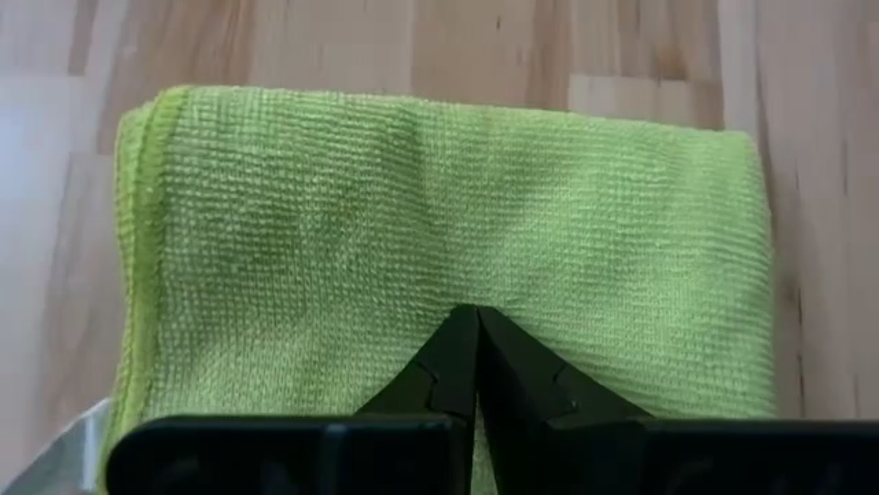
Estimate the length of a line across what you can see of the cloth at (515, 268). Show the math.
Actual span ≈ 14.9 cm
Opposite edges: (122, 273), (773, 266)
Apparent span = √((773 − 122)² + (273 − 266)²) = 651 px
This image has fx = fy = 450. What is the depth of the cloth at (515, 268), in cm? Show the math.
Distance = focal length × actual span ÷ apparent span = 450 × 14.9 ÷ 651 = 10.3 cm
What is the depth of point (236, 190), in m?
0.100
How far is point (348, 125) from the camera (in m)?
0.104
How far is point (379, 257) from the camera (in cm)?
10.5
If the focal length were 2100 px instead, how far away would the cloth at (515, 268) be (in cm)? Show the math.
Distance = focal length × actual span ÷ apparent span = 2100 × 14.9 ÷ 651 = 48.1 cm
